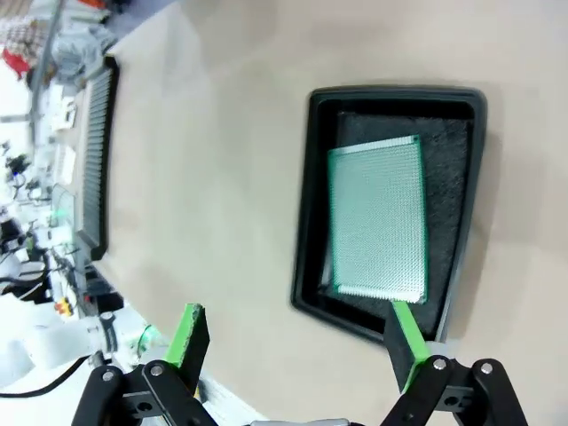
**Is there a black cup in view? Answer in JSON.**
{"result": false}

**depth of the spot at pixel (x=493, y=241)
[cm] Answer in JSON.**
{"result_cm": 18.7}

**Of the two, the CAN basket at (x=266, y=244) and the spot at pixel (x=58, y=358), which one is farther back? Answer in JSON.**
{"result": null}

**Let me know the depth of the black tray at (x=305, y=222). [cm] Answer in JSON.**
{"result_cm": 26.0}

**Estimate the camera's range to the spot at pixel (x=248, y=210). [cm] Answer in JSON.**
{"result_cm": 34.6}

**At which pixel can you see a PCB, and how far away, in cm? Answer in JSON.**
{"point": [379, 218], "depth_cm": 23.8}

